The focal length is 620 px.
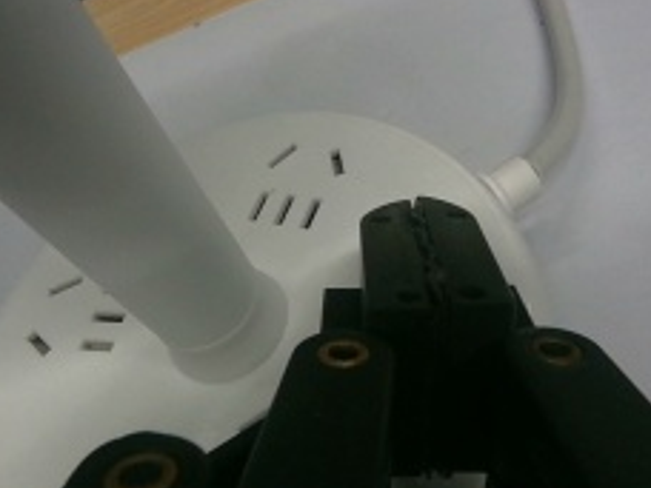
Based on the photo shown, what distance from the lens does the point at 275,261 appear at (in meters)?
0.123

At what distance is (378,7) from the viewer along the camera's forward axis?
207 millimetres

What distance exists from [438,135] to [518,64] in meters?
0.034

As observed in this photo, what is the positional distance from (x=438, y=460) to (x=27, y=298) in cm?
10.0

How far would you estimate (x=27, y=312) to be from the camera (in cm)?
13.5

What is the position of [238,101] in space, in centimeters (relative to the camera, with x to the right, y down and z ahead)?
(-2.7, -4.6, 19.8)

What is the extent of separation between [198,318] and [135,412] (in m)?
0.025

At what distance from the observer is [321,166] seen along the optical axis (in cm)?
13.4

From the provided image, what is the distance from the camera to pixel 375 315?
0.243ft

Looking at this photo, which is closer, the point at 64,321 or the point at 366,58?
the point at 64,321

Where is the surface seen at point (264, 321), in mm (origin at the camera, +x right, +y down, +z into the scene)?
(-11, 14, 111)

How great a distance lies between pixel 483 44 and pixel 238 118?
0.078 m

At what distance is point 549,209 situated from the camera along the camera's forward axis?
146mm

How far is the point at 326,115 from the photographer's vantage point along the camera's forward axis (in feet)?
0.467

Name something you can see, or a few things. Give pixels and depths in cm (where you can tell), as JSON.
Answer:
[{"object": "stem", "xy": [35, 118], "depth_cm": 6.7}, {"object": "cord", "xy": [558, 64]}]

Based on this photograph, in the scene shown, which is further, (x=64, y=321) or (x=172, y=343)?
(x=64, y=321)

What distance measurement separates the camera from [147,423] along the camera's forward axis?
0.360 feet
